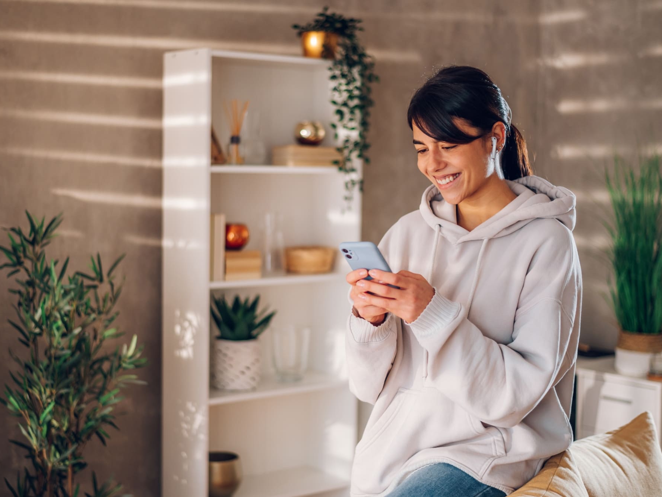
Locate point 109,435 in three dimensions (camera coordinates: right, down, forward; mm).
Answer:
(-862, 726, 2834)

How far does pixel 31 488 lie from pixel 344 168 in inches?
65.2

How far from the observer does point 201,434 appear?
272 cm

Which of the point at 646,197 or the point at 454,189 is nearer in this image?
the point at 454,189

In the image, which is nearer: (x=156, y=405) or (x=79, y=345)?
(x=79, y=345)

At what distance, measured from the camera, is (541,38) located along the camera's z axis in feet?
13.3

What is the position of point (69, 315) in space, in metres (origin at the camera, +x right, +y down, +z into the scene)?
(-0.84, 0.22, 2.35)

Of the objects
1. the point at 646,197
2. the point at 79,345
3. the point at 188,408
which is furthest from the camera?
the point at 646,197

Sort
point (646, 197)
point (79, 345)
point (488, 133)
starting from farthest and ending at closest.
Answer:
point (646, 197) > point (79, 345) > point (488, 133)

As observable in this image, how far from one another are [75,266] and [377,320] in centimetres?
157

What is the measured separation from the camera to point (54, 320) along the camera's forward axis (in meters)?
2.31

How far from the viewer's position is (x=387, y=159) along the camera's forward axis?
3.56 meters

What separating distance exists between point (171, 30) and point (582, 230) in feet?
7.56

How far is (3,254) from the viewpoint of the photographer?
8.48 feet

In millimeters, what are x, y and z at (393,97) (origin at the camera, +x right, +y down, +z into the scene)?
(300, -729, 3548)

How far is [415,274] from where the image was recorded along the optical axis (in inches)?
59.3

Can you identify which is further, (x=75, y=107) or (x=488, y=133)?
(x=75, y=107)

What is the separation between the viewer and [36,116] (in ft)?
8.70

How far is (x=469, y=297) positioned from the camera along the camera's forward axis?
1617 mm

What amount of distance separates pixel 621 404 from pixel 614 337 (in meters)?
0.65

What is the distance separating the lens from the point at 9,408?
7.36 feet

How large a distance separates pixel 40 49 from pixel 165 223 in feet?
2.55

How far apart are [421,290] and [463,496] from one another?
1.44ft
